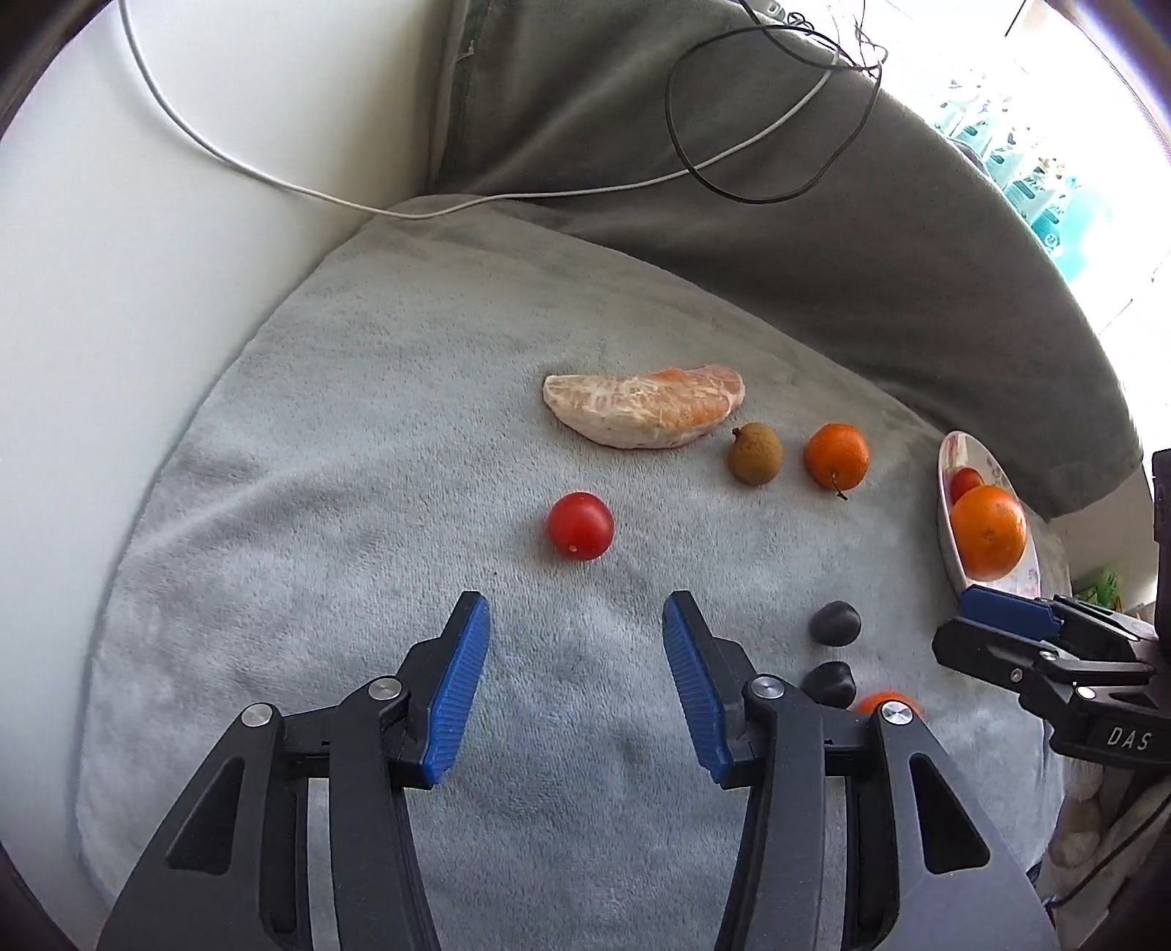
Input: The glossy red cherry tomato at pixel (580, 536): how wide?
Output: ~25 mm
